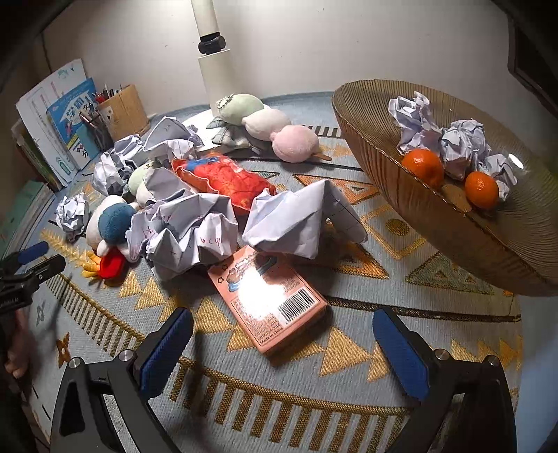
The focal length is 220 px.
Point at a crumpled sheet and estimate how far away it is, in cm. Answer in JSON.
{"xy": [188, 233], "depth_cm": 11.2}
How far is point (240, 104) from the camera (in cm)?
17.4
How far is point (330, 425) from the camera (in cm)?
8.0
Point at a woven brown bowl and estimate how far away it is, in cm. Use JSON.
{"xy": [436, 223], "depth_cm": 7.5}
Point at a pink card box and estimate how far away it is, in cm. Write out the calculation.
Location: (270, 299)
Endpoints: (234, 317), (297, 273)
Size in the image = sqrt((297 - 234)^2 + (317 - 273)^2) = 77 px
True size: about 3.9 cm
Depth = focal length * true size / size in the image = 220 * 3.9 / 77 = 11.1 cm
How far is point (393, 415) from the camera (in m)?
0.077
